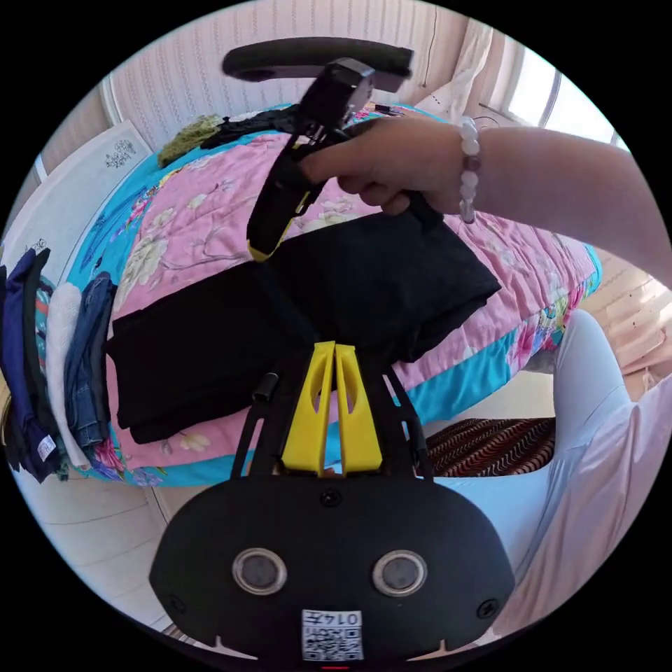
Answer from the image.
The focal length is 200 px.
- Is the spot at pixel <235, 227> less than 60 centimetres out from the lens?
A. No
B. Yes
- B.
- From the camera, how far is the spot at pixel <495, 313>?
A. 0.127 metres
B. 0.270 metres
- B.
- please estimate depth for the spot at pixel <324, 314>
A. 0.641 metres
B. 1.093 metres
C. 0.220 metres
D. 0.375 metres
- C.
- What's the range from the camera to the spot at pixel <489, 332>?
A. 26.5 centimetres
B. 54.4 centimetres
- A.
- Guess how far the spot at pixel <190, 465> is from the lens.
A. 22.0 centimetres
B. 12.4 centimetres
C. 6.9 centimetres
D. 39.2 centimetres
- A.
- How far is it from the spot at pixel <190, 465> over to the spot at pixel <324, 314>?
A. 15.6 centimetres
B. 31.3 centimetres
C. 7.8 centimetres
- B.
